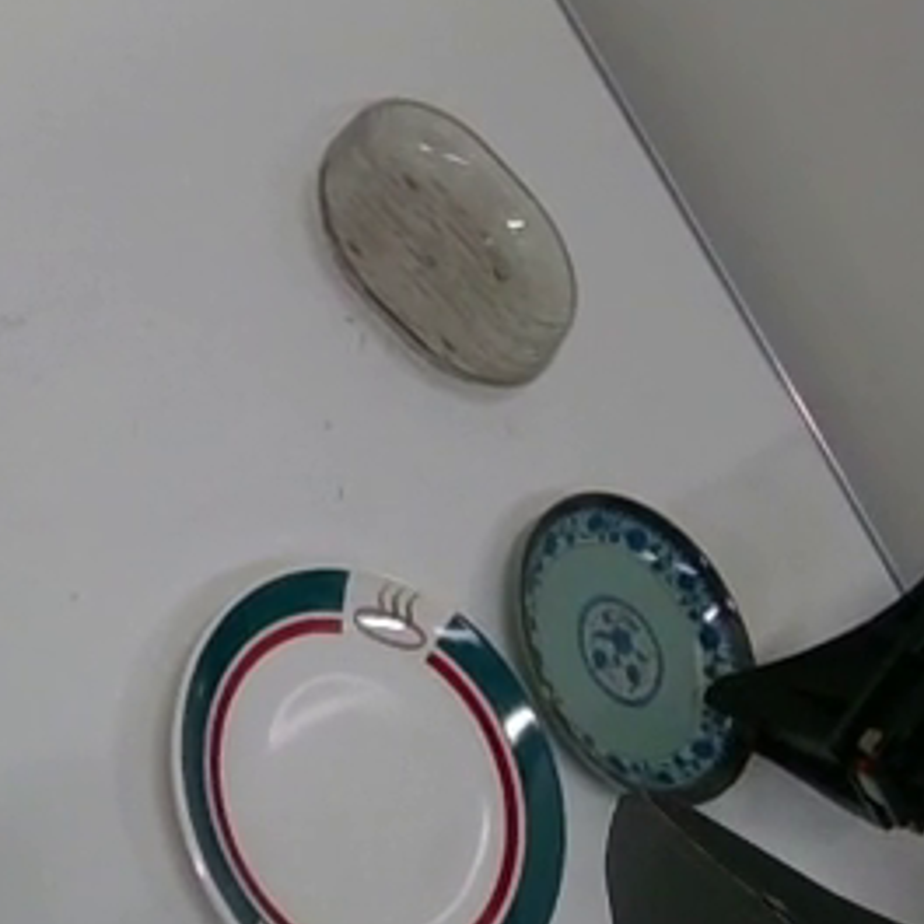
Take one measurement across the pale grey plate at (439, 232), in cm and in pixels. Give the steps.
True span ≈ 14.4 cm
Edges: (344, 131), (550, 355)
Apparent span = √((550 − 344)² + (355 − 131)²) = 304 px
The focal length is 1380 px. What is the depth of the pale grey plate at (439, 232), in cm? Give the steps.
Distance from the camera = focal length × true span ÷ apparent span = 1380 × 14.4 ÷ 304 = 65.4 cm
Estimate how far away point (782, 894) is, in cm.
10.7
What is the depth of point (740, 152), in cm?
83.7
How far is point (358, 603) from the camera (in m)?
0.544
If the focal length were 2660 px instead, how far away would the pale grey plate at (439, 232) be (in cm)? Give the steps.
Distance from the camera = focal length × true span ÷ apparent span = 2660 × 14.4 ÷ 304 = 126.0 cm
